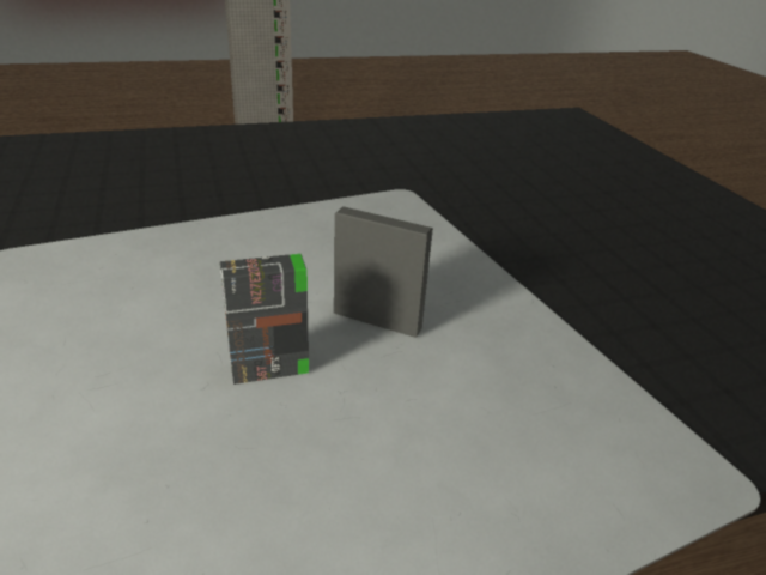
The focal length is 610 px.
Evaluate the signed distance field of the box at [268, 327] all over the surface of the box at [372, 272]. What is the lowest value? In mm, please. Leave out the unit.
52

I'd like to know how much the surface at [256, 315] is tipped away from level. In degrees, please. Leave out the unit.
90

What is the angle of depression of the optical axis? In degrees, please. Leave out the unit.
33

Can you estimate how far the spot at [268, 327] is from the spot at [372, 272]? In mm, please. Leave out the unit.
88

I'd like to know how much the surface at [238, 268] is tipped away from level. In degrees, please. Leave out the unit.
0

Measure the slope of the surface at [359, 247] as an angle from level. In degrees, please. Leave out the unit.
90

